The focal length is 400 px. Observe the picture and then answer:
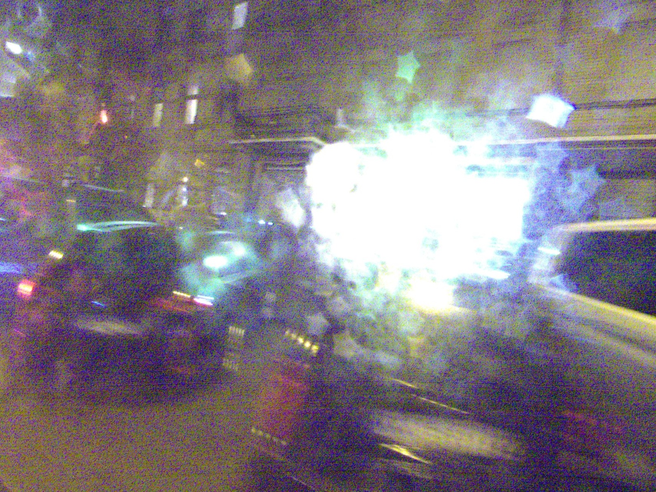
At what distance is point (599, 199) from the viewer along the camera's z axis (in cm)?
954

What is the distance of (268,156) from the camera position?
48.8ft

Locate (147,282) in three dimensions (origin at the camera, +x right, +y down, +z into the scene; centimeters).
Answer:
(-142, 28, 325)

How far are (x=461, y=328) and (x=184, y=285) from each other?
2302 mm

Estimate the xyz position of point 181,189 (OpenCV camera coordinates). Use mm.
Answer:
(-6646, -2448, 18685)

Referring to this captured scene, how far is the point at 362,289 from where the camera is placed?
1901mm

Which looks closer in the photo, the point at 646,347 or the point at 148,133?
the point at 646,347

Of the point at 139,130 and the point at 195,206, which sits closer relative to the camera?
the point at 195,206

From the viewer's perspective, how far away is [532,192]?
33.0ft

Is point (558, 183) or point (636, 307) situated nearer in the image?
point (636, 307)

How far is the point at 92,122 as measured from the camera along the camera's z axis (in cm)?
2010

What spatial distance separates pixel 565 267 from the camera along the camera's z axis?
3.89 metres

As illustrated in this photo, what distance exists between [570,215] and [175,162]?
15627 mm

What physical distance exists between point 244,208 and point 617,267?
14.0 metres

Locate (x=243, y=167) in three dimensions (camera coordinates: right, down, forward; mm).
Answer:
(-3269, -2917, 15996)

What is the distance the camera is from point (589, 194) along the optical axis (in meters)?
9.64

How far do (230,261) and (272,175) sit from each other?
11492 millimetres

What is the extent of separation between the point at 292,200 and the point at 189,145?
6277 millimetres

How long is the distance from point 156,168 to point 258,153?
6.62 metres

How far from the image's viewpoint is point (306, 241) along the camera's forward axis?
9.55 metres

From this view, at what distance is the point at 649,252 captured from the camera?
2.86 m

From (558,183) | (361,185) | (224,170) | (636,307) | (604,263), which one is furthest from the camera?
(224,170)

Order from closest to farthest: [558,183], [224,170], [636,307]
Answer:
1. [636,307]
2. [558,183]
3. [224,170]
